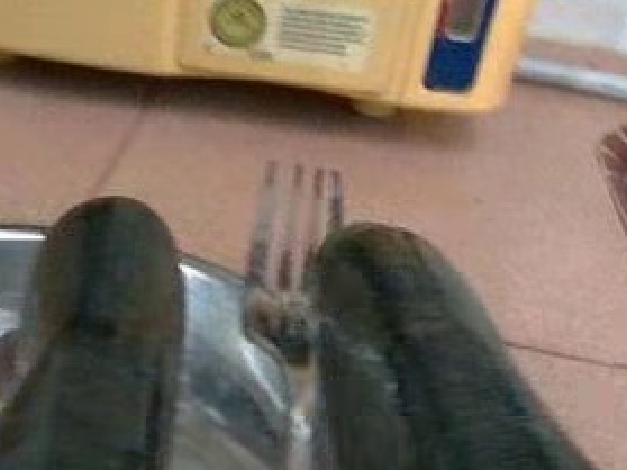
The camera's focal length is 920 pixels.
The surface at (623, 340) appears at a camera distance of 276 millimetres.
The surface at (55, 351) is at a depth of 71 millimetres.
In the depth comparison of the surface at (430, 30) and the surface at (311, 100), the closer one is the surface at (430, 30).
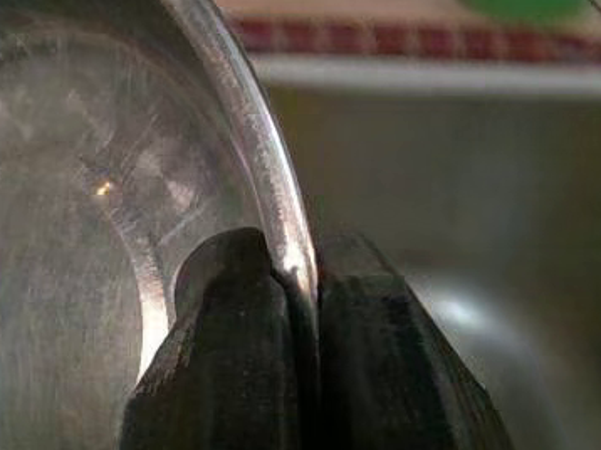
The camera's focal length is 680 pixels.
The surface at (156, 86) appears at a camera distance of 121 millimetres.
The surface at (160, 66) is at a depth of 119 millimetres.
In the depth comparison of the surface at (549, 417) and the surface at (329, 316), the closer one is the surface at (329, 316).
